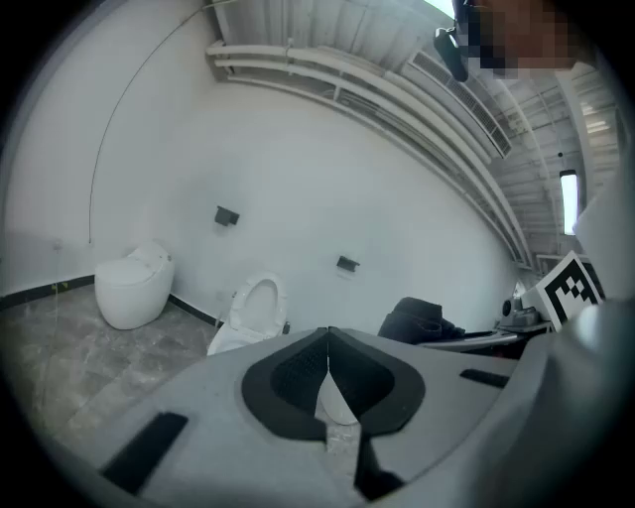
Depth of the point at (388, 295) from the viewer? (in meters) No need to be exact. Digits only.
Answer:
1.5
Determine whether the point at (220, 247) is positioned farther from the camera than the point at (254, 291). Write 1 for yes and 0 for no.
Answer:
1
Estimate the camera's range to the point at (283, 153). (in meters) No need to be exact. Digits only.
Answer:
1.2
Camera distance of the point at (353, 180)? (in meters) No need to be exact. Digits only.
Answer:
1.3
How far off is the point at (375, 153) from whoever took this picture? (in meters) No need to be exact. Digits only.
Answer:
1.3
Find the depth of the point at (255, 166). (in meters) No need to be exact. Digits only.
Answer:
1.2
